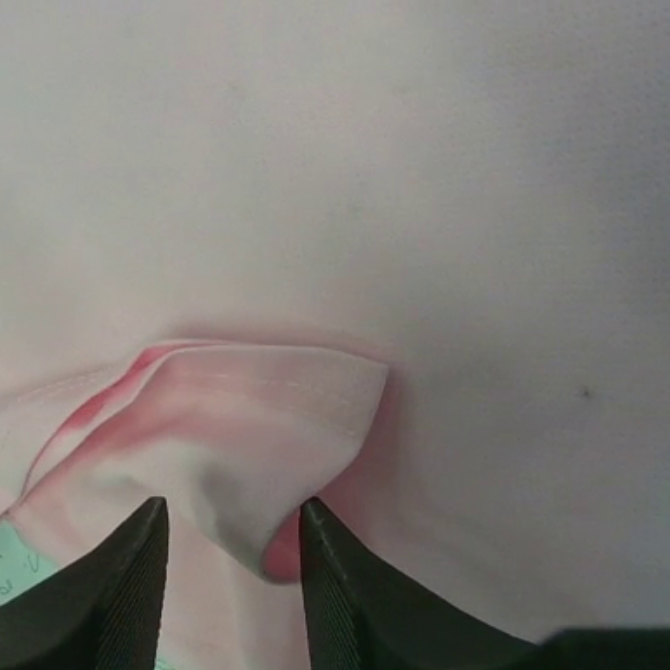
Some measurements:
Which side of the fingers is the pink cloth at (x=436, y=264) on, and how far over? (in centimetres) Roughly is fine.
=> Right 4 cm.
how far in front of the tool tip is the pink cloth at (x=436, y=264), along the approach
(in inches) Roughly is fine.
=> 1 in.
